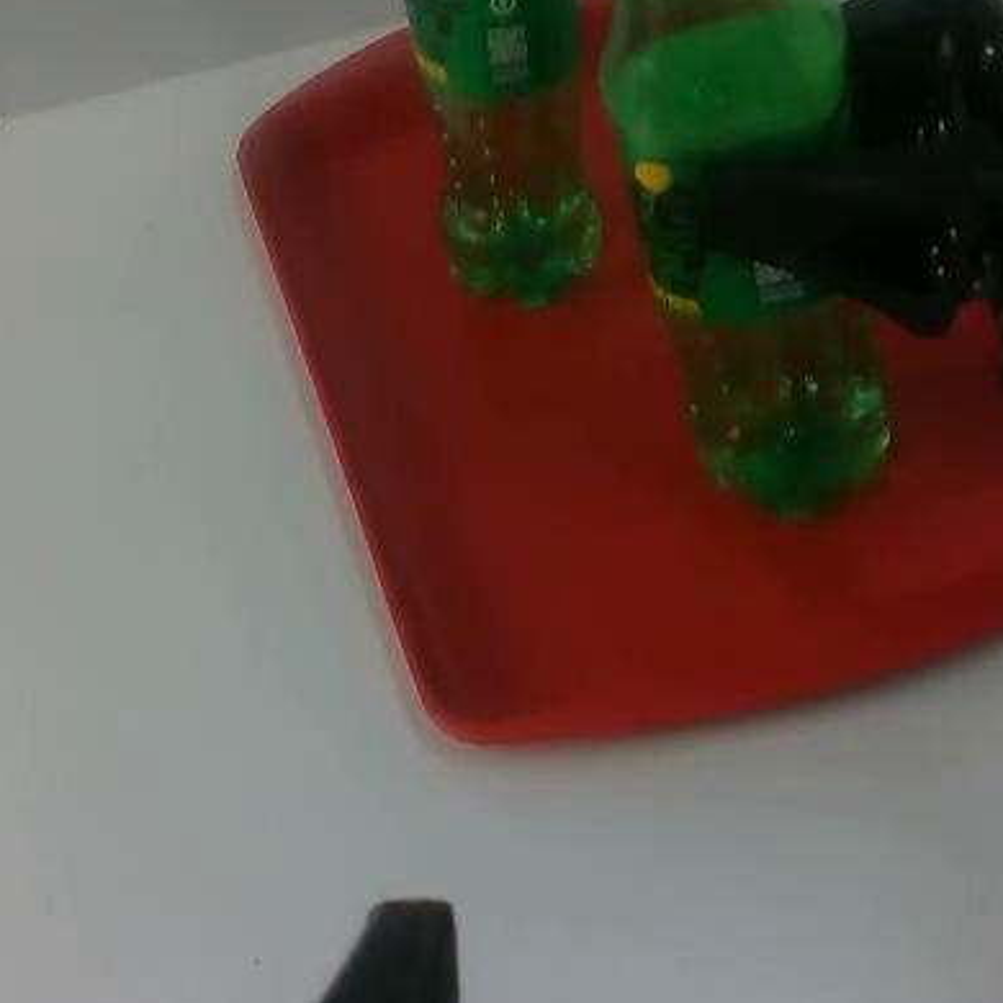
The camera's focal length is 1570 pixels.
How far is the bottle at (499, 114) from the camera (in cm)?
53.4
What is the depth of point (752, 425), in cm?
49.4
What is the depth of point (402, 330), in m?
0.596
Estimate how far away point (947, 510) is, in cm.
51.3
